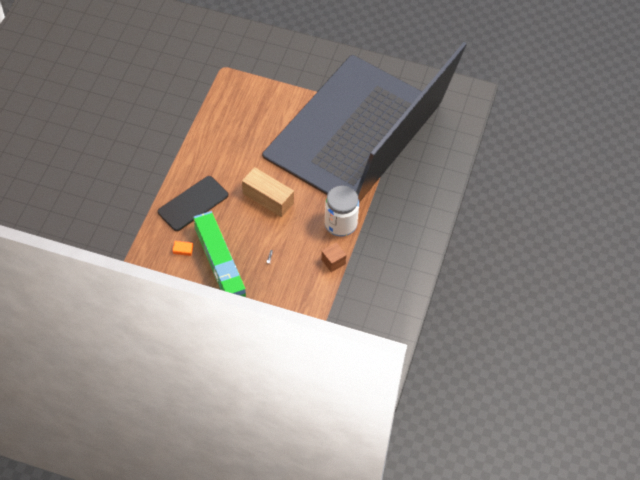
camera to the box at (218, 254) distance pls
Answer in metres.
Maybe 2.44 m.
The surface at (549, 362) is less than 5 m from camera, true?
yes
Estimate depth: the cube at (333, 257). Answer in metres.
Roughly 2.45 m.
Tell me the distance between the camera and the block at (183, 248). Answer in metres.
About 2.48 m from the camera.
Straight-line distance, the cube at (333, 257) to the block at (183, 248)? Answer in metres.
Approximately 0.31 m.
